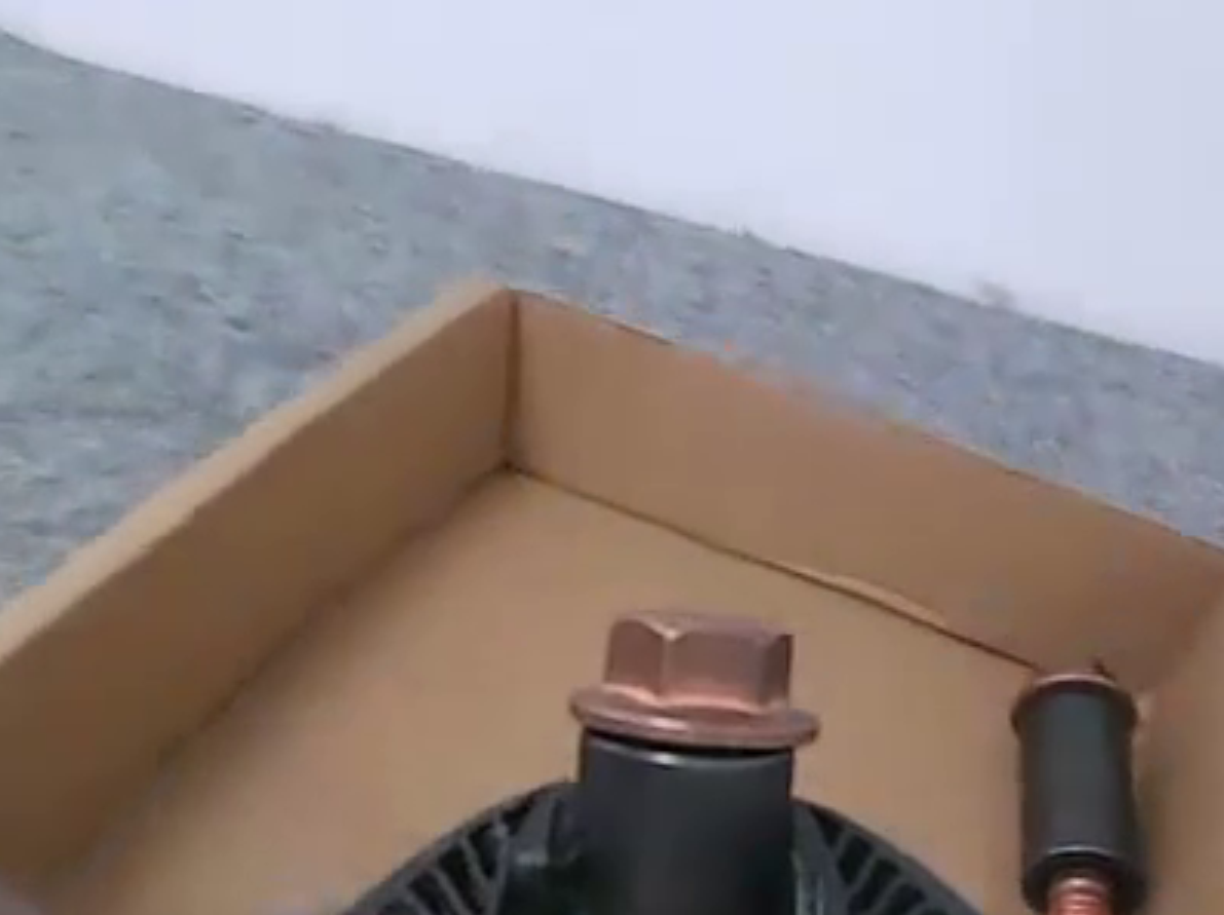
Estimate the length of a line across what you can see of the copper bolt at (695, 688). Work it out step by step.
Actual size ≈ 1.1 cm
Endpoints: (691, 742), (701, 616)
Size in the image = √((701 - 691)² + (742 - 616)²) = 126 px
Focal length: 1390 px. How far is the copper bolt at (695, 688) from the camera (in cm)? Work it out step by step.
Distance from the camera = focal length × actual size / size in the image = 1390 × 1.1 / 126 = 12.1 cm
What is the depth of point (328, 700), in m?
0.296
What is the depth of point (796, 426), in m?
0.327
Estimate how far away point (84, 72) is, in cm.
49.9
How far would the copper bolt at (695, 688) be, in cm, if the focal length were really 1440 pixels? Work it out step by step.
Distance from the camera = focal length × actual size / size in the image = 1440 × 1.1 / 126 = 12.6 cm
